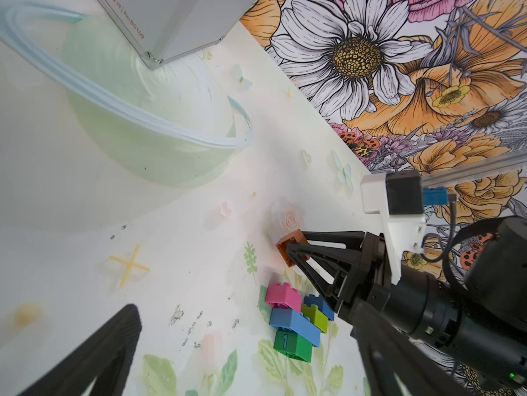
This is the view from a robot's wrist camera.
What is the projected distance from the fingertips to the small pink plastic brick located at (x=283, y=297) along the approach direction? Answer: The small pink plastic brick located at (x=283, y=297) is 0.118 m ahead.
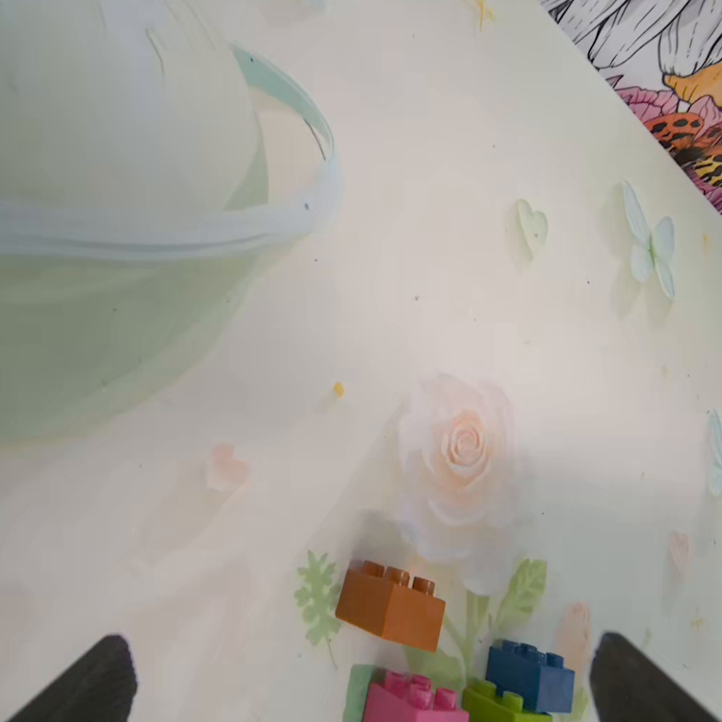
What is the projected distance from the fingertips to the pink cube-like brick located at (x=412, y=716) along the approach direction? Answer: The pink cube-like brick located at (x=412, y=716) is 0.053 m ahead.
